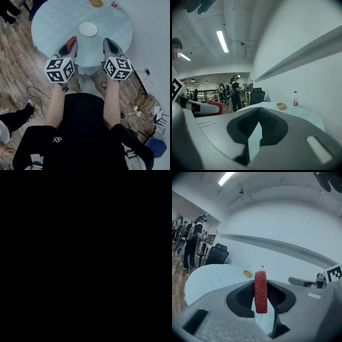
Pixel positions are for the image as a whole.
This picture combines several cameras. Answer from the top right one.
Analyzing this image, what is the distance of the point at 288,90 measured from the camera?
2.806 feet

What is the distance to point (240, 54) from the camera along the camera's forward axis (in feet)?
9.199

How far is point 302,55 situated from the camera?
49.3 cm

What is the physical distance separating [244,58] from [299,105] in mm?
3695

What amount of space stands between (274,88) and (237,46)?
8.632 feet

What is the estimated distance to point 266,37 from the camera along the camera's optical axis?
1.150m

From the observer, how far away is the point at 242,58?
10.382 ft

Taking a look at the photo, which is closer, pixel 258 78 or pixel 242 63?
pixel 258 78

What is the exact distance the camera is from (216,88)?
422.7 centimetres

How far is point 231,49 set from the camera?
224.1cm

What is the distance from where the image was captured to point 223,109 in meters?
0.155

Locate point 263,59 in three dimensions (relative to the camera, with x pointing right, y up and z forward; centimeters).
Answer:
(20.5, 81.6, 151.6)

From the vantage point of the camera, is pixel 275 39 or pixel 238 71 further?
pixel 238 71

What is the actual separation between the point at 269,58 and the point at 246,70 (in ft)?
7.619

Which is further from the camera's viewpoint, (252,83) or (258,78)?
(252,83)

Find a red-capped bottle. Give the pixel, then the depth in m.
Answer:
[296, 99], 0.535 m

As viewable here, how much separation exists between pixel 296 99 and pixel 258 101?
1.146 meters

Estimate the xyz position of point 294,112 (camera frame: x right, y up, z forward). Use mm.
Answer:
(436, -322, 458)
